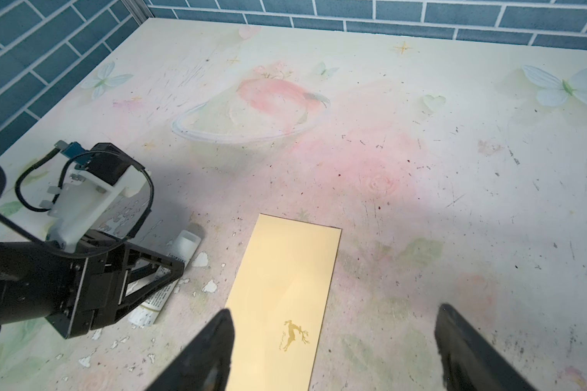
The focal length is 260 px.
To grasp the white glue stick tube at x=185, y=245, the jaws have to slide left.
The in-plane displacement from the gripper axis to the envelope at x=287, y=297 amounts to 5 centimeters to the left and 16 centimeters down.
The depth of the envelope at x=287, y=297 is 29 centimeters.
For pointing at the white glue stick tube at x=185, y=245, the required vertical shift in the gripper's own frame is down.
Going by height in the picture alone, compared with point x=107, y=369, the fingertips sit higher.
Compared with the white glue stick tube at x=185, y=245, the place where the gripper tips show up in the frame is lower.
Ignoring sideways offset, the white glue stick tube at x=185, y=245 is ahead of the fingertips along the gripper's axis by 20 centimeters.
